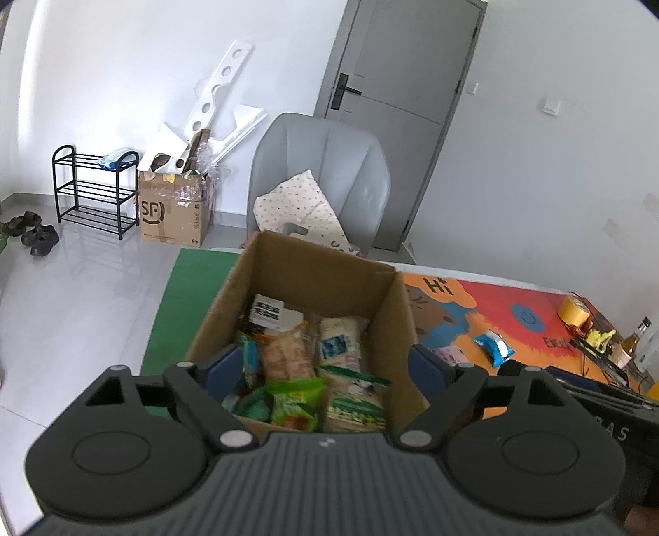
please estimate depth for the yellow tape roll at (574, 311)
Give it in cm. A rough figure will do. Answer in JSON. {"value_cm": 54}
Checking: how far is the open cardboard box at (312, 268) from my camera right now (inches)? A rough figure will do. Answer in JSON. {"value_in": 13}
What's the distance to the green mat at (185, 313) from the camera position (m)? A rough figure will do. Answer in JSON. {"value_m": 0.32}
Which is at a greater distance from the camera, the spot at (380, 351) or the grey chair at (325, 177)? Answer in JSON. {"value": "grey chair at (325, 177)"}
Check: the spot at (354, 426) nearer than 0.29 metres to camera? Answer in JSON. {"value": true}
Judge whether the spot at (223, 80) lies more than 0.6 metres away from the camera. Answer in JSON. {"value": true}
